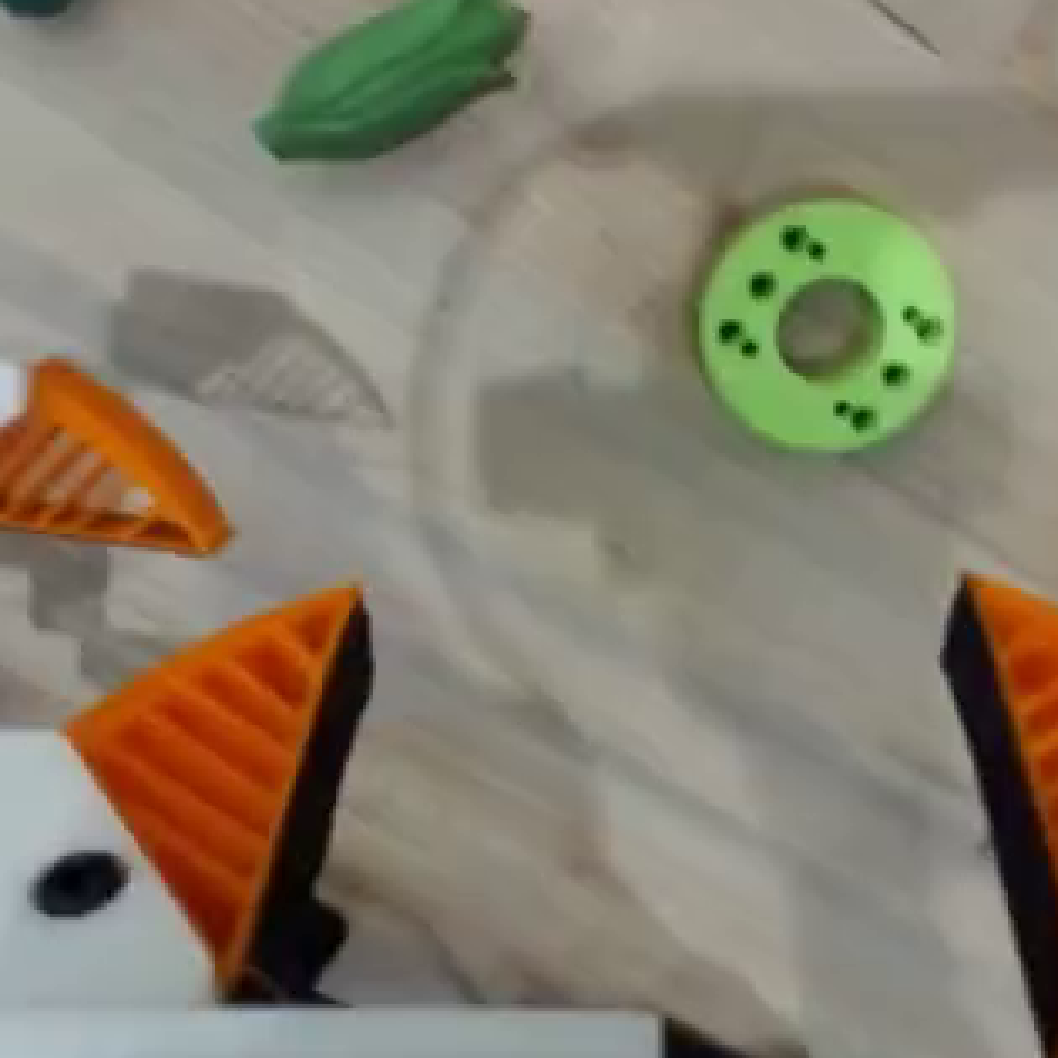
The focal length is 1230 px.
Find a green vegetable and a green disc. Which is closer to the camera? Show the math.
Green vegetable: pixel (404, 68), depth ≈ 39.1 cm
Green disc: pixel (831, 408), depth ≈ 43.5 cm
Comparison: 39.1 < 43.5
Answer: green vegetable
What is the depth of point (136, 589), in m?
0.475
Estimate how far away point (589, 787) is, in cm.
50.2
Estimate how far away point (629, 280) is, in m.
0.442
